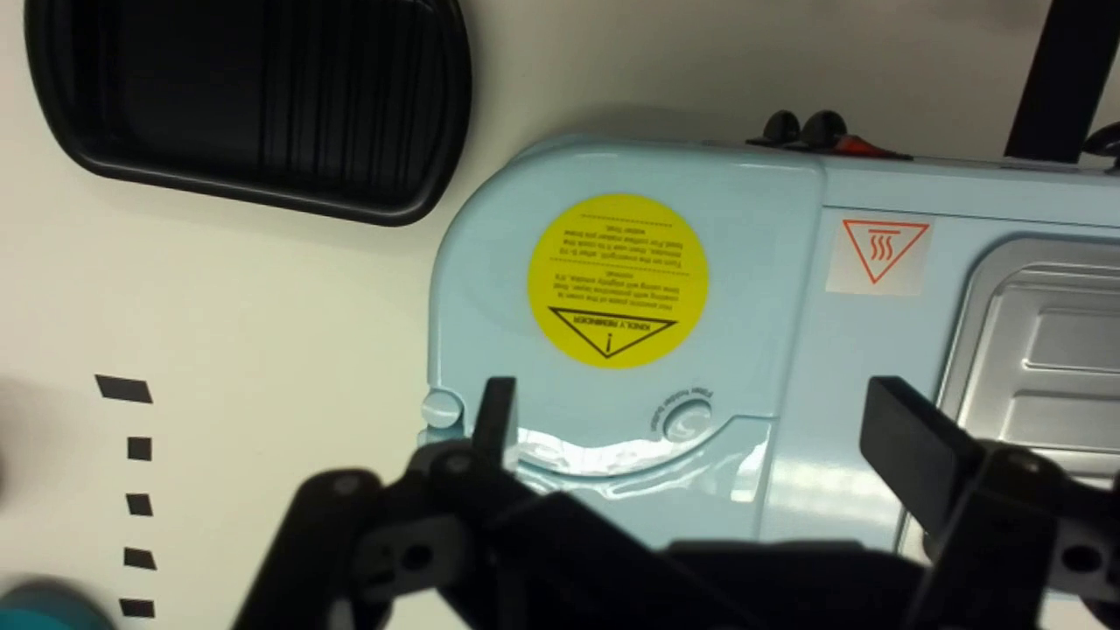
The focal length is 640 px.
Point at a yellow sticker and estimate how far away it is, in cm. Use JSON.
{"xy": [616, 279], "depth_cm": 23.2}
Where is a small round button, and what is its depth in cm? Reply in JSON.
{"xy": [690, 423], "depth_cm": 24.8}
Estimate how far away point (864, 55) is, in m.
0.41
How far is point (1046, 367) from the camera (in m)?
0.25
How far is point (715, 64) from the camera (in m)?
0.41
